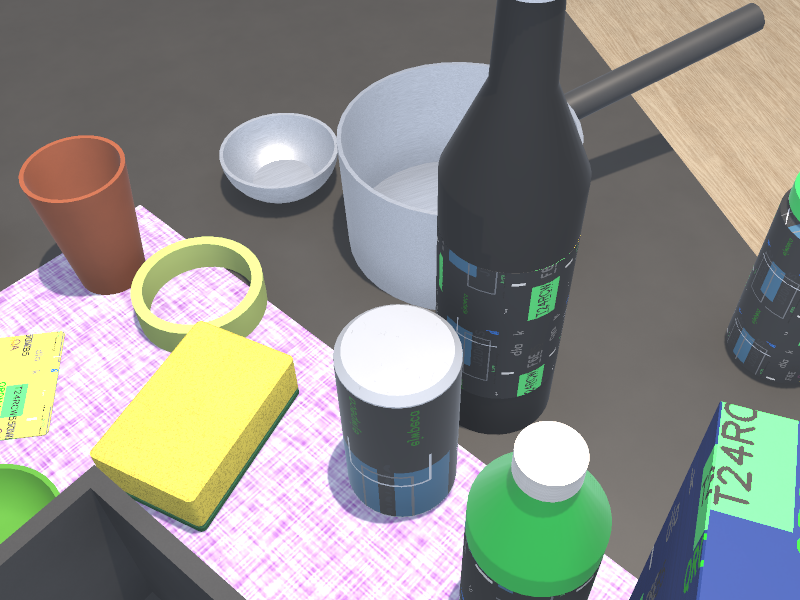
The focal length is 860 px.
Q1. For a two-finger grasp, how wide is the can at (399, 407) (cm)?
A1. 6.2

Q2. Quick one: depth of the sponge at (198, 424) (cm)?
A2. 50.3

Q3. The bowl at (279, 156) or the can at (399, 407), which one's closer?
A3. can

